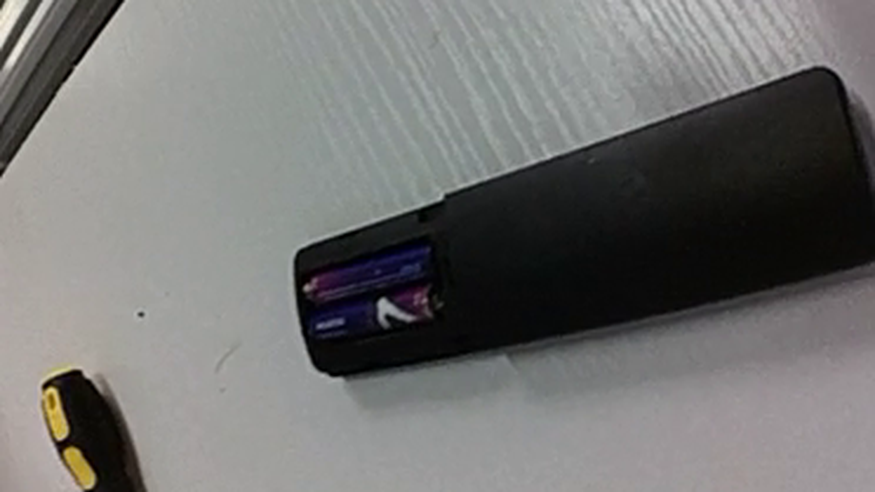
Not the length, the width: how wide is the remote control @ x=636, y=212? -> 38 mm
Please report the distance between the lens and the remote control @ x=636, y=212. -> 155 mm
